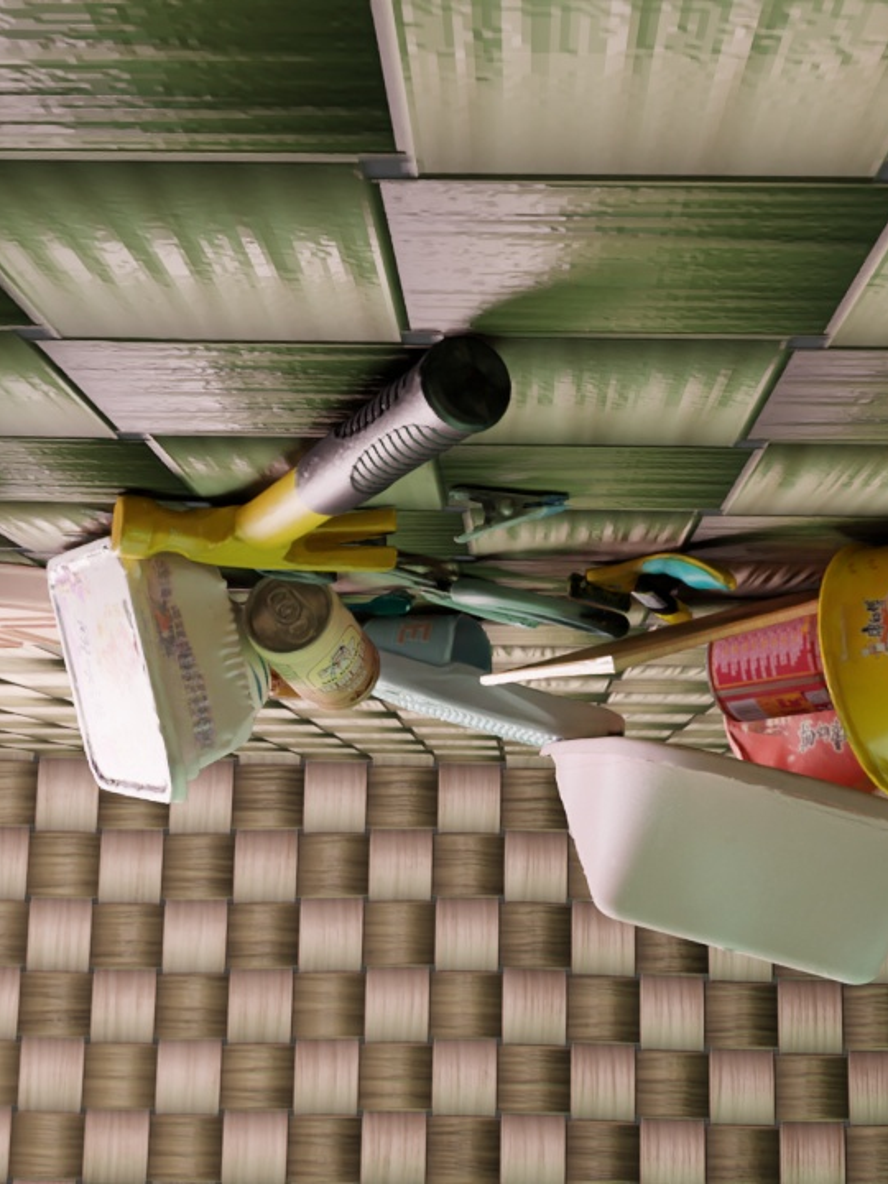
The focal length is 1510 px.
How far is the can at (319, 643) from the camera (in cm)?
93.5
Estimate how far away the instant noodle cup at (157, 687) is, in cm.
80.9
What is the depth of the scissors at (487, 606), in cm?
88.2
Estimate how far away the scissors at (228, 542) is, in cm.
80.6
